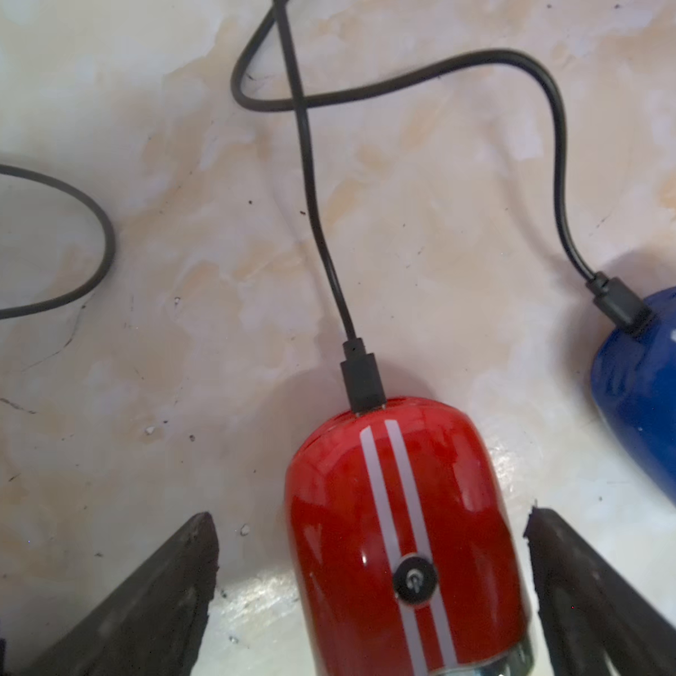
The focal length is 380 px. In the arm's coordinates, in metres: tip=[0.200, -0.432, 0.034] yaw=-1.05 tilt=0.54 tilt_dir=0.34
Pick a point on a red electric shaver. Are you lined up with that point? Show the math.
Red electric shaver: pixel (401, 525)
Spot straight below the gripper: (366, 539)
Offset right in the image ≈ 0.006 m
Offset up in the image ≈ 0.009 m
Image right, in the arm's axes = (cos(yaw), sin(yaw)) = (cos(-1.05), sin(-1.05)) = (0.498, -0.867)
Image up, in the arm's axes = (-sin(yaw), cos(yaw)) = (0.867, 0.498)
Move = offset right * image right + offset up * image up = 0.006 * (0.498, -0.867) + 0.009 * (0.867, 0.498) = (0.011, -0.001) m
Goal = tip + move = (0.200, -0.432) + (0.011, -0.001) = (0.211, -0.433) m
Length of the move = sqrt(0.011^2 + (-0.001)^2) = 0.011 m
Lined up (within 0.02 m)? 0.011 < 0.02, so yes
